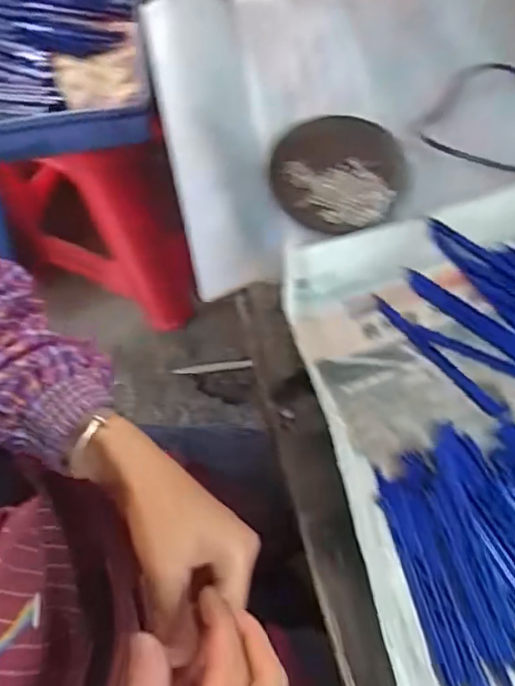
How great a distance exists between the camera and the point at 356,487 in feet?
1.164

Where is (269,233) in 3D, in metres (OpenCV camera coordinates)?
(0.010, -0.090, 0.441)

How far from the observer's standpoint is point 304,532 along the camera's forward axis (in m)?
0.373

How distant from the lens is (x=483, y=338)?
1.323ft

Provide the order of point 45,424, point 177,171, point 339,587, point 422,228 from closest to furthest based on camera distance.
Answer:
point 45,424
point 339,587
point 422,228
point 177,171

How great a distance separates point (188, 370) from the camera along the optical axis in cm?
106.9

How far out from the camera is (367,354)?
0.406 metres

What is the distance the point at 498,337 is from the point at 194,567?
27.0 centimetres

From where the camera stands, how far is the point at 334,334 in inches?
16.09

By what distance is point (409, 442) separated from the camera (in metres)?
0.381

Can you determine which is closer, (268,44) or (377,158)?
(377,158)

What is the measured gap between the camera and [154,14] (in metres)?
0.534

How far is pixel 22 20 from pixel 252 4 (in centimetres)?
40.0

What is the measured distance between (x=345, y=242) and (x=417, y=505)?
203 mm

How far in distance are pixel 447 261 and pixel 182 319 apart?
0.727m

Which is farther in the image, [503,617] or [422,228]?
[422,228]

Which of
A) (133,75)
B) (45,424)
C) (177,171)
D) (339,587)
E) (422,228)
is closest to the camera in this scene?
(45,424)

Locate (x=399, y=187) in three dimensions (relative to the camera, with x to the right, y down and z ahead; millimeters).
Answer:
(118, -129, 447)

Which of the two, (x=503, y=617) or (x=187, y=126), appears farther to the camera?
(x=187, y=126)

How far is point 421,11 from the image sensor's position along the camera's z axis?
1.684ft

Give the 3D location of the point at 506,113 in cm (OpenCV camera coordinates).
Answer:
(22.2, -20.5, 48.0)

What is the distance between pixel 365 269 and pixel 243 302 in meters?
0.101

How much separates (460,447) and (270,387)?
139 millimetres
